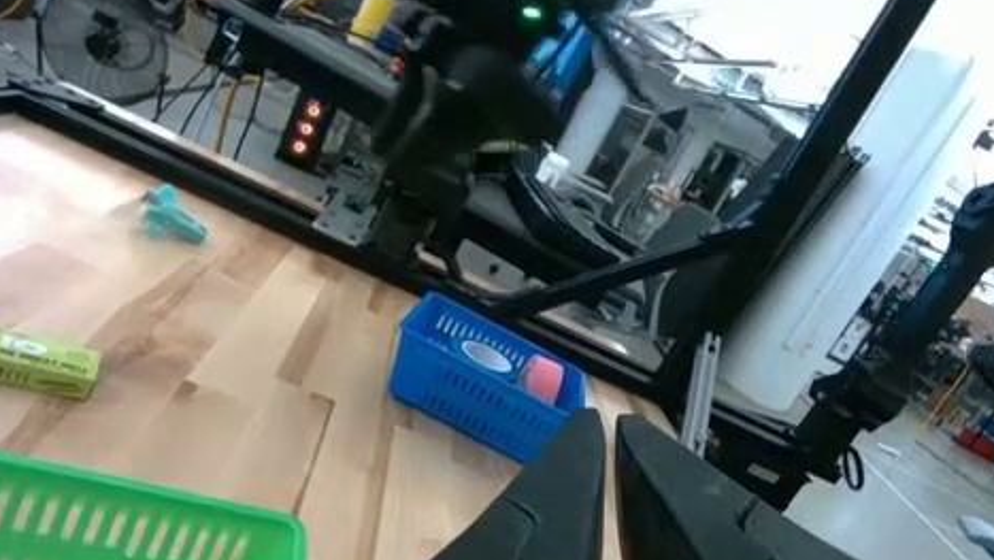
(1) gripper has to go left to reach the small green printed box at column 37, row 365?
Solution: yes
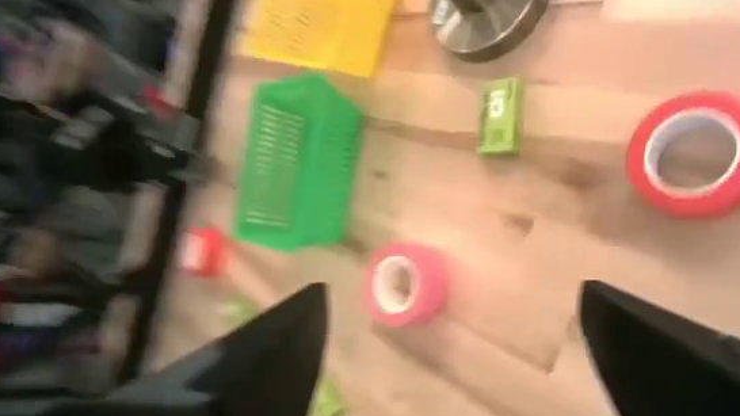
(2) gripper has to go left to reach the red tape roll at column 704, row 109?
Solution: no
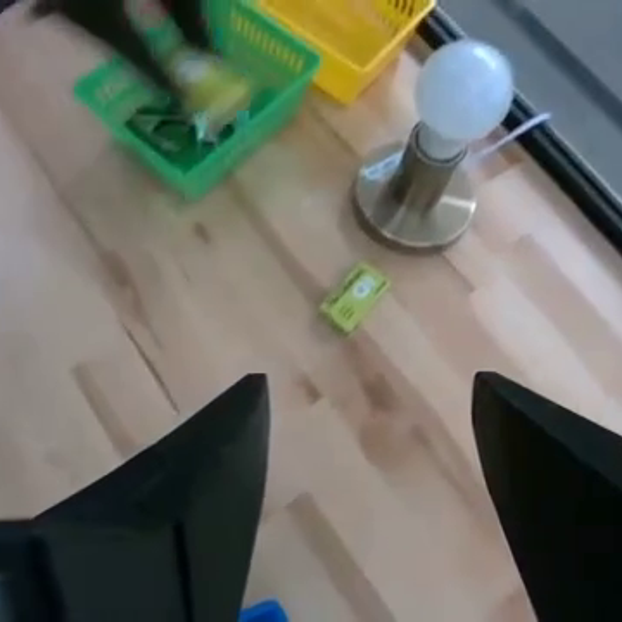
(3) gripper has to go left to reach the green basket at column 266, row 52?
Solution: yes
